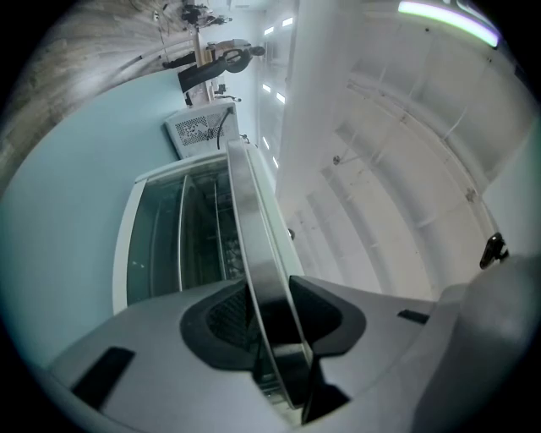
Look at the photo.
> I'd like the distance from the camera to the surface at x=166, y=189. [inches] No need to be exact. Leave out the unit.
8
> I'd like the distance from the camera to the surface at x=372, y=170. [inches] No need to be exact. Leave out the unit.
83
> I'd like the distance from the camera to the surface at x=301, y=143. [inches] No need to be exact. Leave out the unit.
115
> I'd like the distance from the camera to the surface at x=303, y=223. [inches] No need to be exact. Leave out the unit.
223
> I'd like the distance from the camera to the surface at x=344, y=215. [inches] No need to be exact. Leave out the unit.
135
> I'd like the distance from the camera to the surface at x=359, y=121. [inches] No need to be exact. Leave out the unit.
79
